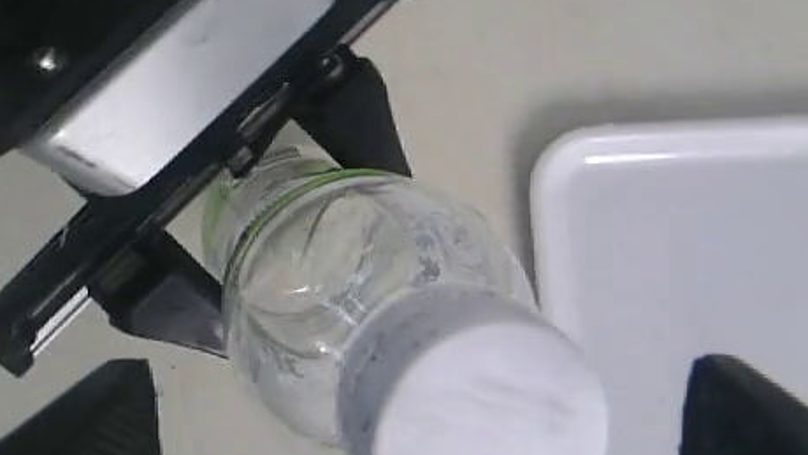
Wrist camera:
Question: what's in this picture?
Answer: a black and silver gripper is holding a clear plastic bottle with a white cap, next to a white tray.

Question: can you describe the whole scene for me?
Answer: a clear bottle with a white cap and a bit of green on it sits between the black fingers of a gripper at the upper left. to the right is a white tray with rounded corners, on a plain pale surface. two more dark finger tips poke in from the bottom left and bottom right.

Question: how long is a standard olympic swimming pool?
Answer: 50 metres

Question: left/right + up/down from the gripper axis to the bottle cap @ x=469, y=431
Use mm.
Answer: Getting the TCP in line with the bottle cap @ x=469, y=431 takes 7 millimetres to the right and 5 millimetres down.

Question: Give me the depth of the bottle cap @ x=469, y=431. Use mm.
Answer: The camera sees the bottle cap @ x=469, y=431 at a depth of 127 millimetres.

